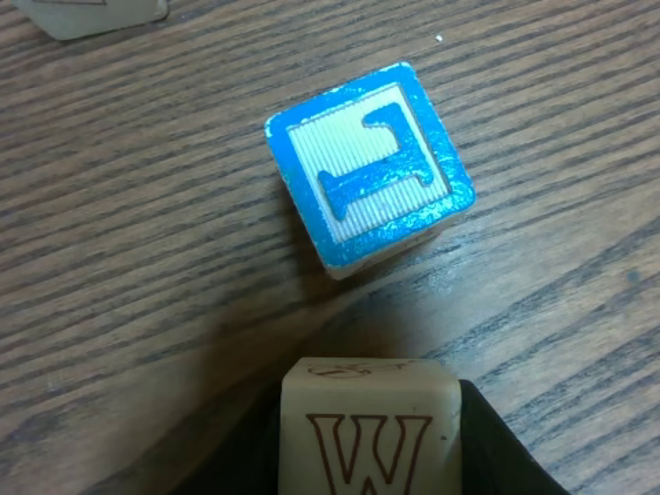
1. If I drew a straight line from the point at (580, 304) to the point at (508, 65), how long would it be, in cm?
6.2 centimeters.
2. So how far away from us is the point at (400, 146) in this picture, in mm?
77 millimeters.
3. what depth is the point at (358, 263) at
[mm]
77 millimeters.
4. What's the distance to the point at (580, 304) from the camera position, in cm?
10.1 centimeters.
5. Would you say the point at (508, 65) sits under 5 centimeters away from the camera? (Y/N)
N.
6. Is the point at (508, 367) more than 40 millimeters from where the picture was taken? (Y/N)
Y.
